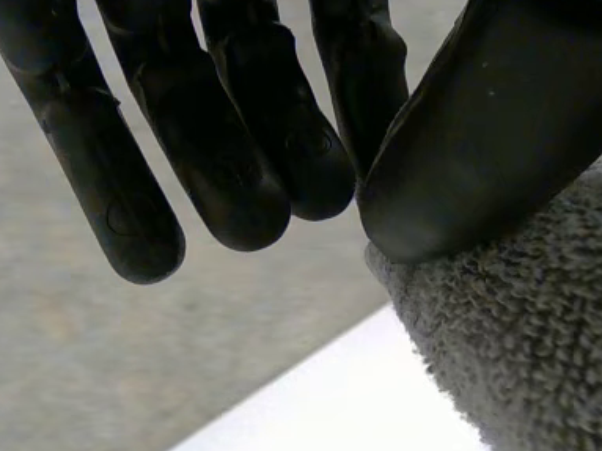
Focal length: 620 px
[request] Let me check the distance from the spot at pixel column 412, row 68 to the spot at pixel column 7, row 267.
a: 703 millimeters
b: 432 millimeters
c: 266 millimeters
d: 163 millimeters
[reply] b
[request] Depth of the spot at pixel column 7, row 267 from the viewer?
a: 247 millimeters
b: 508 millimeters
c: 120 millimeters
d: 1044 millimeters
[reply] b
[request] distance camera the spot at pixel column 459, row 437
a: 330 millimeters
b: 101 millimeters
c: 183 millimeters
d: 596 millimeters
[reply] a
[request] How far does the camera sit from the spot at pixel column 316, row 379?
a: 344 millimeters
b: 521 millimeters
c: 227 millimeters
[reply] b
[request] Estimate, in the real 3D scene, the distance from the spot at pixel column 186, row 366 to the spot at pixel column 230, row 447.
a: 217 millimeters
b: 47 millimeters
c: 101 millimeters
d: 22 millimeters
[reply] c
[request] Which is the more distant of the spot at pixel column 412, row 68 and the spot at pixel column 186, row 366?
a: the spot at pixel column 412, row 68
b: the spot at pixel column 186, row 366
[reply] a
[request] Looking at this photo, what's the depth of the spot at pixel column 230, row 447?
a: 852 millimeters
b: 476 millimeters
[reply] b
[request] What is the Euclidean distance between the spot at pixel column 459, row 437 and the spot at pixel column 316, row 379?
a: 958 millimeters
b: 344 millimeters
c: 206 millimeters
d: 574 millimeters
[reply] c
